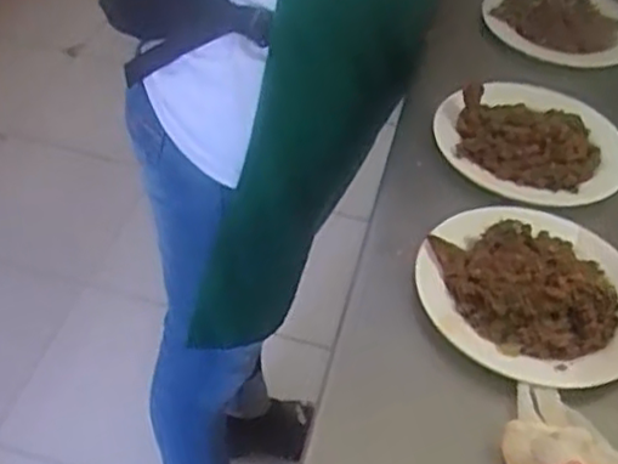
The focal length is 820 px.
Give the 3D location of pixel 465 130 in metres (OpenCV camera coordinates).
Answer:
(0.123, -0.080, 0.648)

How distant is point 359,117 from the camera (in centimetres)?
84.8

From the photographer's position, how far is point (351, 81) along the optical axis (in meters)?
0.810

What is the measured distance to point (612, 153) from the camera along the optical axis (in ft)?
2.154

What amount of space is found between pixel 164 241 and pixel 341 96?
0.247 m

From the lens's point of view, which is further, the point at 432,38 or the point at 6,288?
the point at 6,288

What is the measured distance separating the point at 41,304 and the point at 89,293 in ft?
0.325

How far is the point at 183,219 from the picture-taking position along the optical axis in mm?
858

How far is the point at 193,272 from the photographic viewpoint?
900 millimetres

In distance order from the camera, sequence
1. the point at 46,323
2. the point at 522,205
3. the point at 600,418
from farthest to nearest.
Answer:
the point at 46,323 > the point at 522,205 > the point at 600,418

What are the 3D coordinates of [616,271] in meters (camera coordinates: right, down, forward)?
(0.206, 0.026, 0.558)

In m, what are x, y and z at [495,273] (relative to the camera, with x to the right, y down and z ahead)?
(0.119, 0.027, 0.530)

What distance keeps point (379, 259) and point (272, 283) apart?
14.18 inches

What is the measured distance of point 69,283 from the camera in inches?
70.43

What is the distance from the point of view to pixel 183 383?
3.320ft

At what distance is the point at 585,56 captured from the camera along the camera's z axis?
0.779 meters

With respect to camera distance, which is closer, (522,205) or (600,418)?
(600,418)

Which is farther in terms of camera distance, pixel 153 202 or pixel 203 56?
pixel 153 202

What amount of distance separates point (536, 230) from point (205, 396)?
23.04 inches

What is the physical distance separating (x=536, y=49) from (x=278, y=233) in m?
0.315

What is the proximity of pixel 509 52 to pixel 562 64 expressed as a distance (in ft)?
0.161

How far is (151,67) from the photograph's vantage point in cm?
75.3

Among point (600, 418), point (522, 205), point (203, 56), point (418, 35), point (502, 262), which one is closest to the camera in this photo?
point (600, 418)
